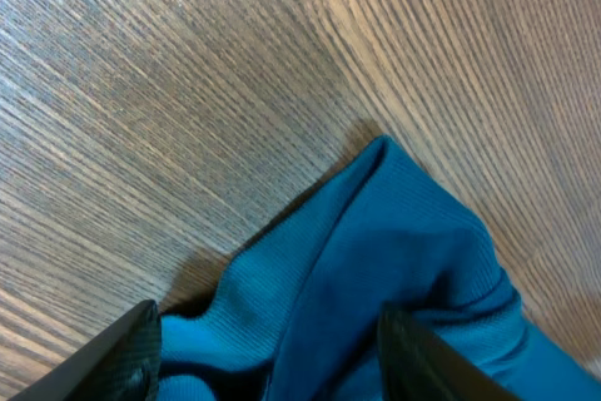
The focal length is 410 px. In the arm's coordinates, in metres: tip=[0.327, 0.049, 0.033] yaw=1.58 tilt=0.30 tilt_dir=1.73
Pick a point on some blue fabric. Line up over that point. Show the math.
Blue fabric: pixel (381, 242)
Spot straight below the gripper: (229, 223)
Gap right in the image ≈ 0.053 m
Gap up in the image ≈ -0.010 m
Image right, in the arm's axes = (cos(yaw), sin(yaw)) = (cos(1.58), sin(1.58)) = (-0.009, 1.000)
Image up, in the arm's axes = (-sin(yaw), cos(yaw)) = (-1.000, -0.009)
Move = gap right × image right + gap up × image up = 0.053 × (-0.009, 1.000) + (-0.010) × (-1.000, -0.009) = (0.010, 0.053) m
New position = tip + move = (0.327, 0.049) + (0.010, 0.053) = (0.337, 0.102) m
Length of the move = √(0.010² + 0.053²) = 0.054 m
Already lined up (within 0.02 m)? 0.054 ≥ 0.02, so no
